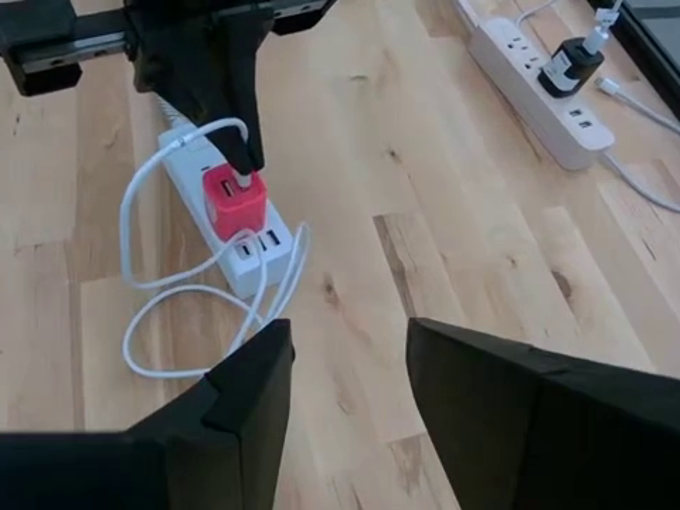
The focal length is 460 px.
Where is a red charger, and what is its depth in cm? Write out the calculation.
Pixel: (237, 204)
Endpoints: (208, 208), (266, 190)
Size in pixels = √((266 − 208)² + (208 − 190)²) = 61 px
Physical size ≈ 3.7 cm
Depth = focal length × physical size / size in pixels = 460 × 3.7 / 61 = 27.9 cm
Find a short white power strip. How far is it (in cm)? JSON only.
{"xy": [574, 135], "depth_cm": 39.7}
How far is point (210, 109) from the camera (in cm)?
24.9
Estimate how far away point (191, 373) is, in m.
0.296
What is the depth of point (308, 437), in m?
0.285
